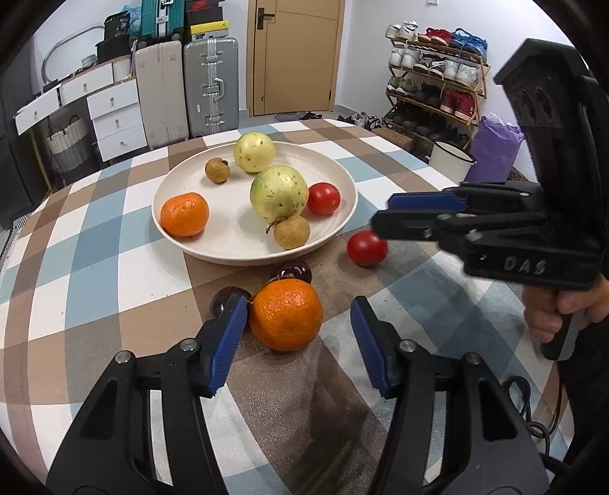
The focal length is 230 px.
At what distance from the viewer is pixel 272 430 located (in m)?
0.123

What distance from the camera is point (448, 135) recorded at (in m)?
1.520

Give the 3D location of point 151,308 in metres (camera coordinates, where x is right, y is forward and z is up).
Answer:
(-0.138, 0.182, -0.065)

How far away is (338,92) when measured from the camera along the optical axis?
263.4 centimetres

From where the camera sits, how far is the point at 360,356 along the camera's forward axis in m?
0.164

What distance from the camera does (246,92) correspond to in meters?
2.147

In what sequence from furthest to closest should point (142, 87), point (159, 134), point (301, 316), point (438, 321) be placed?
point (159, 134)
point (142, 87)
point (438, 321)
point (301, 316)

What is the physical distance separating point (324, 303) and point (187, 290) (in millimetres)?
128

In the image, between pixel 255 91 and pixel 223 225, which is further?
pixel 255 91

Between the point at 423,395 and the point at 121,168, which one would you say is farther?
the point at 121,168

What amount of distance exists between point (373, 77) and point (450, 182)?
2.369 m

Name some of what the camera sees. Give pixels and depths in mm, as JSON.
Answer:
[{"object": "cream plate", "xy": [163, 229], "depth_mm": 219}]

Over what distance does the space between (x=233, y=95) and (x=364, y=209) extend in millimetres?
1746

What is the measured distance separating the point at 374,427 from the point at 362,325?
0.355 feet

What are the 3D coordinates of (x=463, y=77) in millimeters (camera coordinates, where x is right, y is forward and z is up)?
(1166, 1036, 1138)

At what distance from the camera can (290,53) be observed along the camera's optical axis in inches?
78.35

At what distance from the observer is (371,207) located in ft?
1.025

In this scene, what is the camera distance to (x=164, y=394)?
0.048 meters
